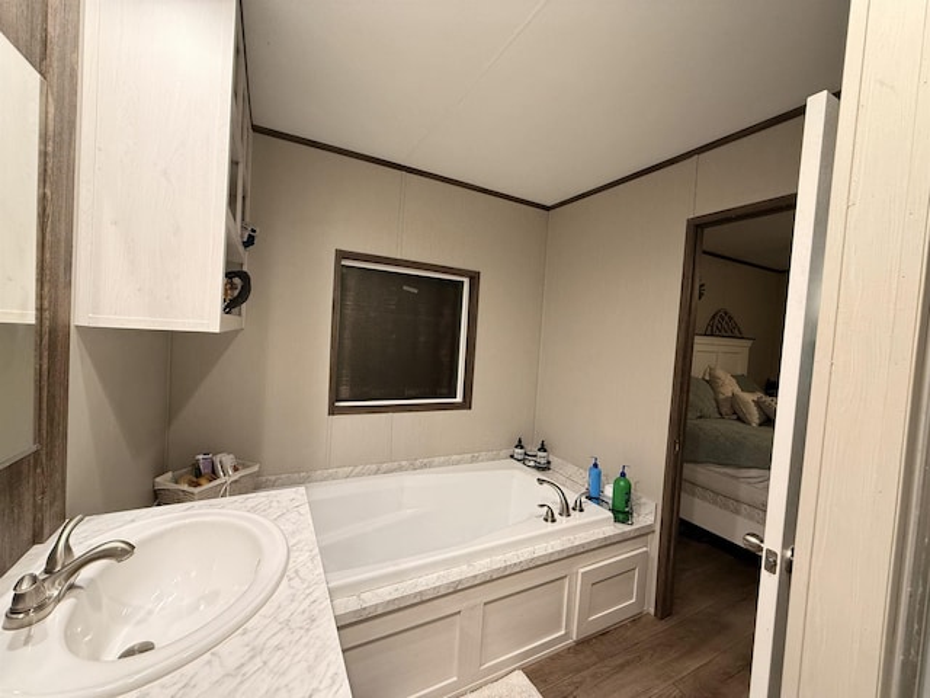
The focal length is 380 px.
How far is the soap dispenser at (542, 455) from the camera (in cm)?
273.8
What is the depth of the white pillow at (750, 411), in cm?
336.1
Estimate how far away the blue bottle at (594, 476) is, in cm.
225.4
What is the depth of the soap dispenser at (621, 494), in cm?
206.6
